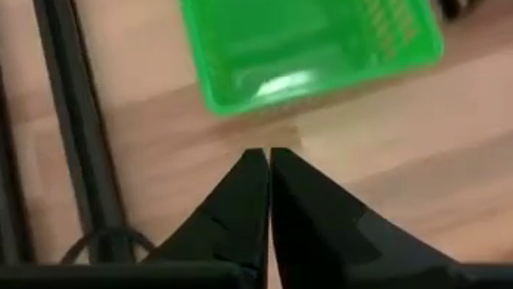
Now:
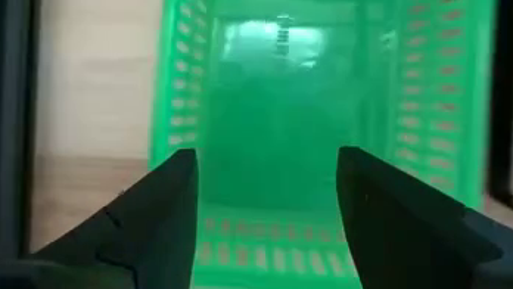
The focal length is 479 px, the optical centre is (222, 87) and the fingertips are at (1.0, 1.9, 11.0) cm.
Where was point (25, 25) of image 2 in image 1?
[74, 25]
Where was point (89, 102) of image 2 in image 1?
[132, 58]
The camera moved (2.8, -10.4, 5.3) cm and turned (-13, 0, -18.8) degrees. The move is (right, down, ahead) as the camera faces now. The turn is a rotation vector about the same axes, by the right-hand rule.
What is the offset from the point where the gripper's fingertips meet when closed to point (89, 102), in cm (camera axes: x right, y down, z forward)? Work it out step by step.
Match in image 1: (132, 58)
Lens distortion: small
Corrected for the turn = (132, 58) rotated by (13, 0, 18.8) degrees = (161, -82)
Shift in y = -82 − 102 = -184 px
Pixels from centre = -82 − 87 = -169 px
Depth = (focal length × move down − pixels from centre × move ahead) / shift = (479 × (-10.4) − (-169) × 5.3) / (-184) = (-4981.6 − (-895.7)) / (-184) = -4085.9 / (-184) = 22.2 cm
Right of the camera = (x − centre x) × depth / focal length = (89 − 222) × 22.2 / 479 = -6.2 cm
Down from the camera = (y − centre y) × depth / focal length = (102 − 87) × 22.2 / 479 = 0.7 cm
Offset = (right, down, depth) − fingertips = (-6.2, 0.7, 22.2) − (1.0, 1.9, 11.0) = (-7.2, -1.2, 11.2) cm
Would closing now pinch that exact spot? no
